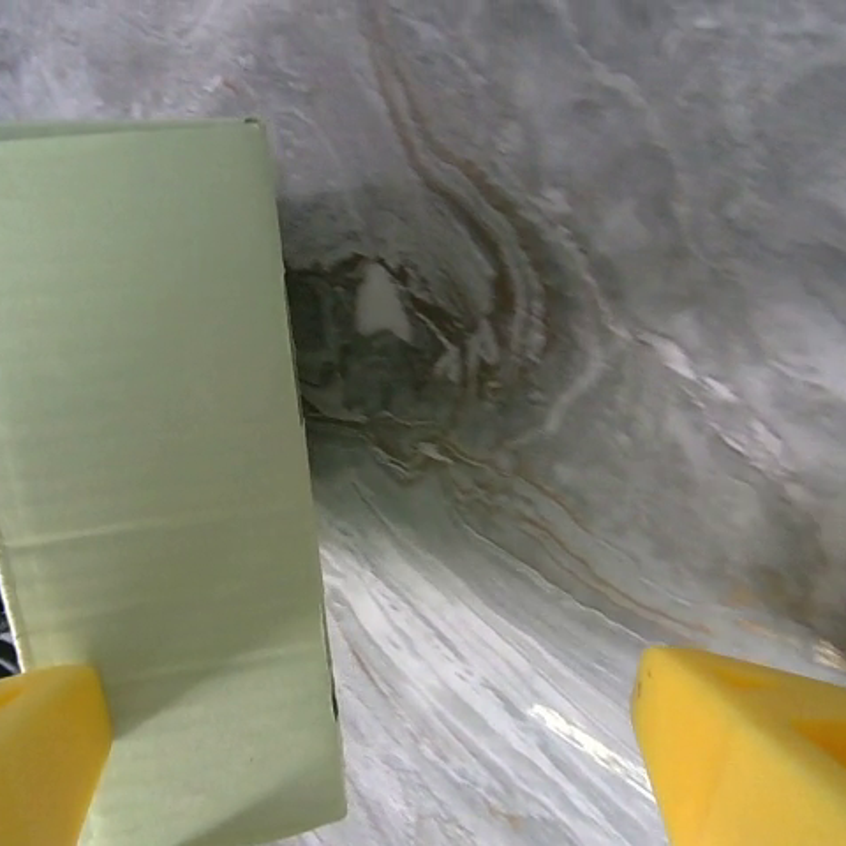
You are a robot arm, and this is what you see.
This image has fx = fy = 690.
Prompt: How far in front of the end effector tip, along its axis, is the paper box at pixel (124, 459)? Use metres. Leave out the unit.
Response: 0.007

Prompt: Does the end effector need a leftward or rightward shift to align with the paper box?
Response: left

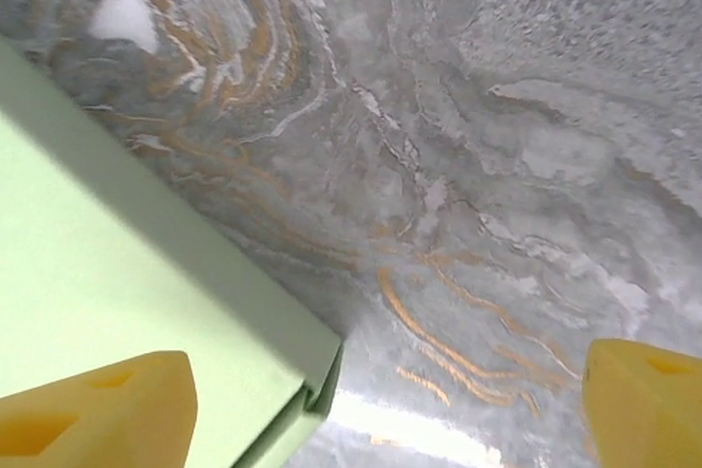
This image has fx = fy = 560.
Prompt: How far in front of the end effector tip, along its axis, is the box at pixel (49, 246)? Use metres. Leave out the unit.
Response: 0.039

Prompt: Does the end effector need a leftward or rightward shift to align with the box at pixel (49, 246)?
Response: left

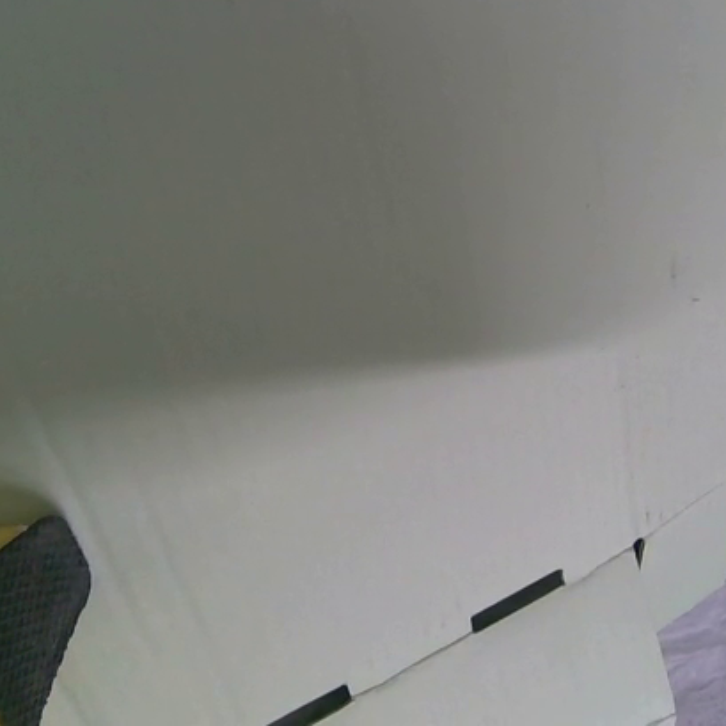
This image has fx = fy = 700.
Prompt: How far in front of the end effector tip, along its axis, is the card at pixel (350, 229)? Use metres. Leave out the unit.
Response: 0.029

